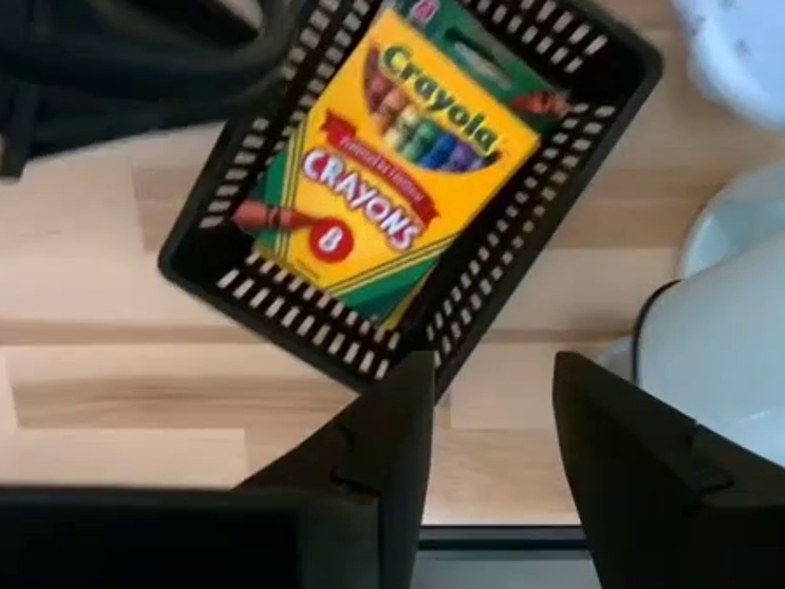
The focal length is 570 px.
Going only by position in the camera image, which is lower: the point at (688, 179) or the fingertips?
In the camera image, the fingertips appear lower than the point at (688, 179).
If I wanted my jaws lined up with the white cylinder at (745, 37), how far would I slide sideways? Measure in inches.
It's 3.8 inches to the right.
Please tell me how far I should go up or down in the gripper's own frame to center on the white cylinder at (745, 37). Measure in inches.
It's 2.5 inches up.
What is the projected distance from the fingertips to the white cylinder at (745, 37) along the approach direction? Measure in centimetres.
About 11.8 centimetres.
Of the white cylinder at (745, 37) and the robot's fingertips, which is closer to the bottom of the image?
The robot's fingertips are closer to the bottom edge than the white cylinder at (745, 37).
